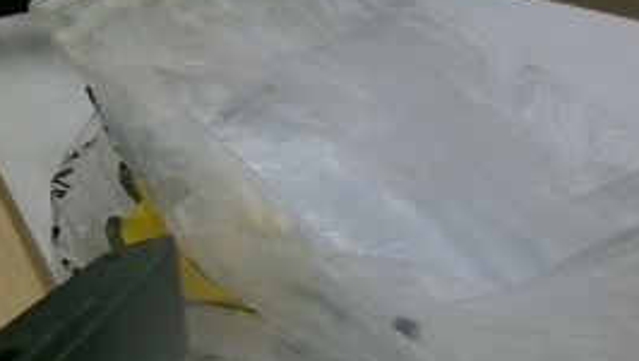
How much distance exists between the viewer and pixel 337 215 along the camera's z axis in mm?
240

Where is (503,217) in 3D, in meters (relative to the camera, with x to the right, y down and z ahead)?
(0.084, 0.017, 0.230)

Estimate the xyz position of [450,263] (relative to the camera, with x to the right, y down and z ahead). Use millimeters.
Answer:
(55, 35, 214)

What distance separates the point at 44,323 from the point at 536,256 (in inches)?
7.59

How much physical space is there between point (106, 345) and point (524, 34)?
45.2cm

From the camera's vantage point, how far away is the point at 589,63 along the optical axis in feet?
1.252

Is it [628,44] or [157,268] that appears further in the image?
[628,44]

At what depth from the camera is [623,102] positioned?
1.071ft

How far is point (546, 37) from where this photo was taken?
436 millimetres

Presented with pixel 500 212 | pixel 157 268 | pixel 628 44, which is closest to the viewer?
pixel 157 268

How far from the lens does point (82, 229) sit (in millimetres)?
216

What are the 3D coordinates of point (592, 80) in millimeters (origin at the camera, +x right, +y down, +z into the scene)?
(195, -72, 358)

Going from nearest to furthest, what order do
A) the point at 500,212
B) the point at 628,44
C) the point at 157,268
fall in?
the point at 157,268 → the point at 500,212 → the point at 628,44

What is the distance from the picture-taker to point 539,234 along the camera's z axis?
0.720 ft

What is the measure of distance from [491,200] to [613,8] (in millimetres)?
1545

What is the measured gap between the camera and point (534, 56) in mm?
402

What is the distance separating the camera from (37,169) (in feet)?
1.045

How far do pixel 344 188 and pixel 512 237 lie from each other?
82mm

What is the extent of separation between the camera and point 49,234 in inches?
10.49

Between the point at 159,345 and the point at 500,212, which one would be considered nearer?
the point at 159,345
